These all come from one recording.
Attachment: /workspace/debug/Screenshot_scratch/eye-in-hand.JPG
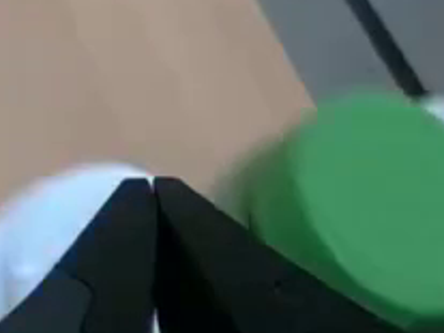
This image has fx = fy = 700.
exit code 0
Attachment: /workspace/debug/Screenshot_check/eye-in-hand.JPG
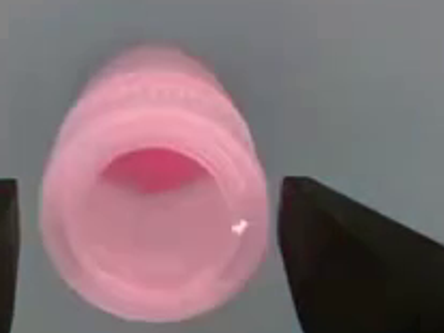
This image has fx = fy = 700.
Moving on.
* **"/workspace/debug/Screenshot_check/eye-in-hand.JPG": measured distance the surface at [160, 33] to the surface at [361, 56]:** 4.2 cm.
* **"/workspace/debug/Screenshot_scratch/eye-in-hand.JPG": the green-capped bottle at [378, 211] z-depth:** 13.5 cm.
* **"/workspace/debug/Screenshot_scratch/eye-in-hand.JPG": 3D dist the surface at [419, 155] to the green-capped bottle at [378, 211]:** 1.7 cm.
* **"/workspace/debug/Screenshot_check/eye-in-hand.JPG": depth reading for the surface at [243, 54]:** 14.8 cm.
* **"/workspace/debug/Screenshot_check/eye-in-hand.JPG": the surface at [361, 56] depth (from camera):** 15.1 cm.
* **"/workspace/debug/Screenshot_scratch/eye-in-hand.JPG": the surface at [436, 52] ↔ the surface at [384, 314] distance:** 182.5 cm.
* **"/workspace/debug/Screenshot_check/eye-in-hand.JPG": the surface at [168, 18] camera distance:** 14.5 cm.
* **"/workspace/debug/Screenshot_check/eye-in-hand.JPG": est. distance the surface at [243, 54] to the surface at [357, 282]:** 7.1 cm.
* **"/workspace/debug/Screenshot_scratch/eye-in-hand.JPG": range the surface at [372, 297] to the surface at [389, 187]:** 2.1 cm.
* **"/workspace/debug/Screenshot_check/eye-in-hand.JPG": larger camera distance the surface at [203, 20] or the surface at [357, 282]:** The surface at [203, 20].
